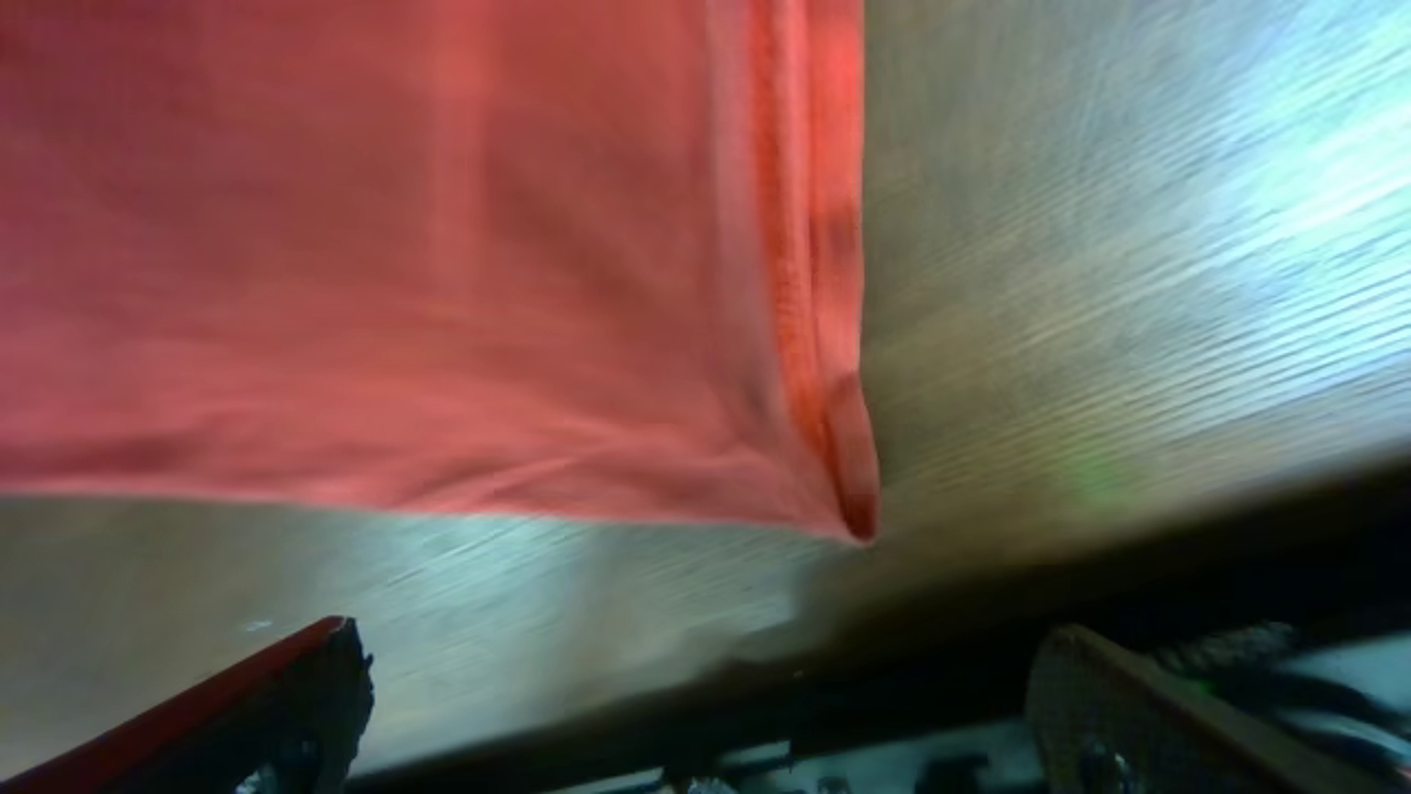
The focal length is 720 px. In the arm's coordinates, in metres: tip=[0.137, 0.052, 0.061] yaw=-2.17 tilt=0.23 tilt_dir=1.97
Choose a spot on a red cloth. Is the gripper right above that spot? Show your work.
Red cloth: pixel (433, 267)
Going straight down, the gripper lands at: (744, 354)
Offset right in the picture ≈ -0.067 m
Offset up in the picture ≈ 0.016 m
Picture right, in the arm's axes = (cos(yaw), sin(yaw)) = (cos(-2.17), sin(-2.17)) = (-0.564, -0.826)
Picture up, in the arm's axes = (-sin(yaw), cos(yaw)) = (0.826, -0.564)
Move = offset right × picture right + offset up × picture up = -0.067 × (-0.564, -0.826) + 0.016 × (0.826, -0.564) = (0.051, 0.046) m
New position = tip + move = (0.137, 0.052) + (0.051, 0.046) = (0.188, 0.098) m
Length of the move = √(0.051² + 0.046²) = 0.069 m
Lined up (within 0.02 m)? 0.069 ≥ 0.02, so no
